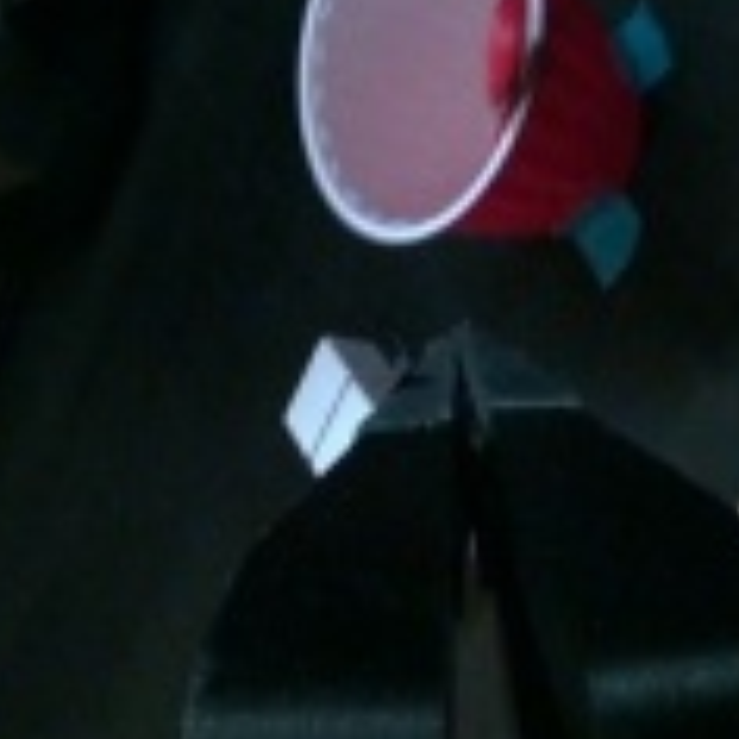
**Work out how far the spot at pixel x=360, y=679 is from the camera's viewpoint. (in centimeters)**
7 centimeters.

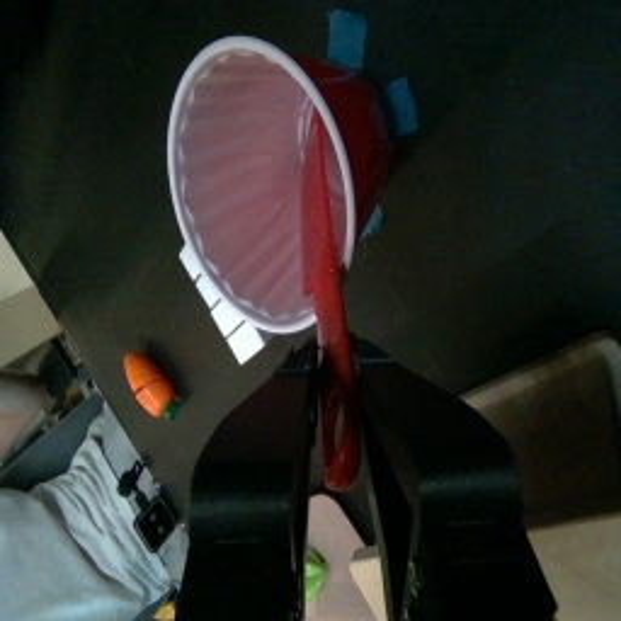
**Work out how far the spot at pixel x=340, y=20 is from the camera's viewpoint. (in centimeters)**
23 centimeters.

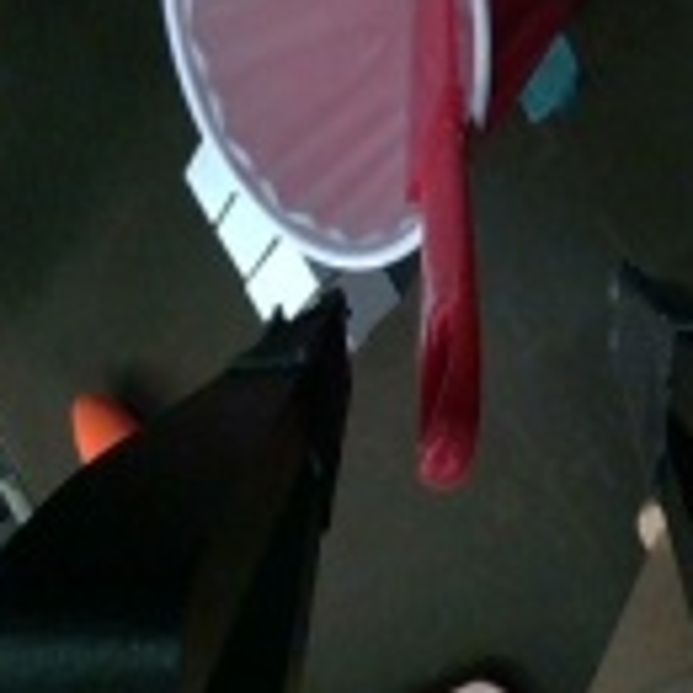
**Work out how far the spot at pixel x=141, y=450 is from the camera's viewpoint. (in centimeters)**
10 centimeters.

